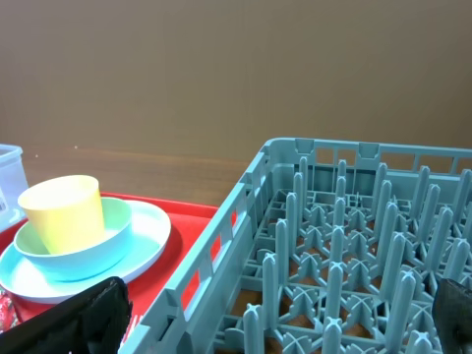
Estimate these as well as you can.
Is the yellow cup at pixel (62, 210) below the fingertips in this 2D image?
No.

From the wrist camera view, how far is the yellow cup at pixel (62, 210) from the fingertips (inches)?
12.4 inches.

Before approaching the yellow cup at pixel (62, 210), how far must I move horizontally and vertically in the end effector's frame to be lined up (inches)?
Left: 8.7 inches, down: 3.7 inches.

